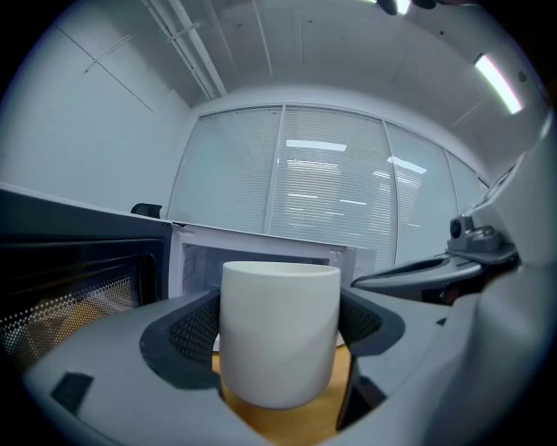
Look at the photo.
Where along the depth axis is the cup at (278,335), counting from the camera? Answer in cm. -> Around 4.8 cm.
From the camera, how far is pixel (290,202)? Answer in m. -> Around 1.056 m.
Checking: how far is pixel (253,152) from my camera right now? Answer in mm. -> Around 1149 mm.
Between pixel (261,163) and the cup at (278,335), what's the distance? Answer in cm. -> Around 124.1 cm.
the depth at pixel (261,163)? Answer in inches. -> Around 44.2 in.
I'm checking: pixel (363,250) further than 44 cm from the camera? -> No.
